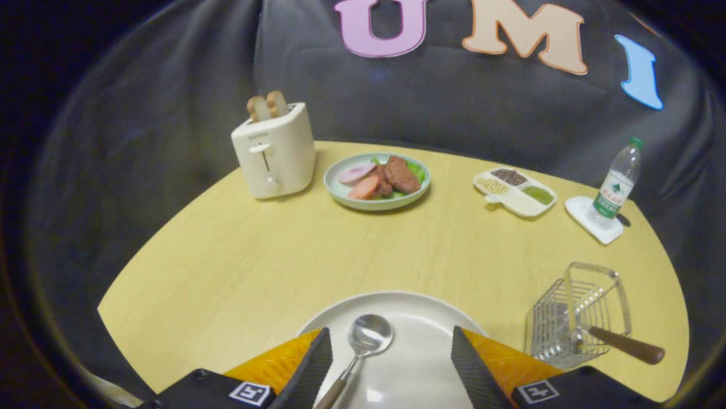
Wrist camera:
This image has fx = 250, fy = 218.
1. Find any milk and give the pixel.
The camera can't see the milk from here.
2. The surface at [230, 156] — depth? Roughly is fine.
Depth: 85 centimeters.
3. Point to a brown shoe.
This photo doesn't show any brown shoe.
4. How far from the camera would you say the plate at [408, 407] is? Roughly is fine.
Somewhere near 15 centimeters.
